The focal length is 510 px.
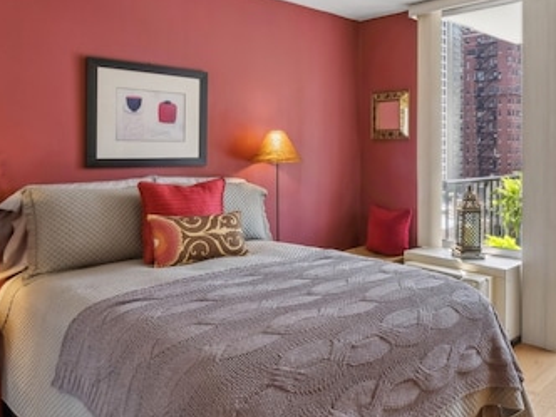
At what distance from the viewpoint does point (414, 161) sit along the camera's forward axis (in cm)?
403

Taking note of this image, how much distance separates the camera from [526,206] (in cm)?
321

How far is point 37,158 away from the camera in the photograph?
121 inches

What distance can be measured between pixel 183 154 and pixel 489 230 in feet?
8.49

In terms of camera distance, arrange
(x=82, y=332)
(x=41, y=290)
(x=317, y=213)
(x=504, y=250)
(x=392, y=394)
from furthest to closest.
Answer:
(x=317, y=213)
(x=504, y=250)
(x=41, y=290)
(x=82, y=332)
(x=392, y=394)

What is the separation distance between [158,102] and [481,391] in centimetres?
252

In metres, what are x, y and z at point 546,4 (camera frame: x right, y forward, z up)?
(1.76, 2.96, 1.35)

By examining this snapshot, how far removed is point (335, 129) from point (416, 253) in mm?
1302

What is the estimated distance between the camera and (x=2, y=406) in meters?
2.63

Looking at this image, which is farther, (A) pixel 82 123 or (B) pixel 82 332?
(A) pixel 82 123

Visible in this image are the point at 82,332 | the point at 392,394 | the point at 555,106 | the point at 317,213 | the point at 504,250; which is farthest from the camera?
the point at 317,213

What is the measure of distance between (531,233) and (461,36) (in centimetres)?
174

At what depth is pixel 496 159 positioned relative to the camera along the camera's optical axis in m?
3.73

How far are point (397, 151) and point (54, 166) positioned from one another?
2.47 metres

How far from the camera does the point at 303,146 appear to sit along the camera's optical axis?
414 centimetres

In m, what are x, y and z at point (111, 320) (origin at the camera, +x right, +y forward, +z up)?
(-0.56, 1.98, -0.38)

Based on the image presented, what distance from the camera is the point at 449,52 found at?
3.84m

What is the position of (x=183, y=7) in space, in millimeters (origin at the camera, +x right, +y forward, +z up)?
(-603, 3434, 1336)

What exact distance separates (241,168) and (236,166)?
5 cm

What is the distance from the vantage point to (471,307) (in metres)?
2.04

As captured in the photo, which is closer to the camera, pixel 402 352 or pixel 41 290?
pixel 402 352

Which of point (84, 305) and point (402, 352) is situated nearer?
point (402, 352)

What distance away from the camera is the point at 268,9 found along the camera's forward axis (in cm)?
382
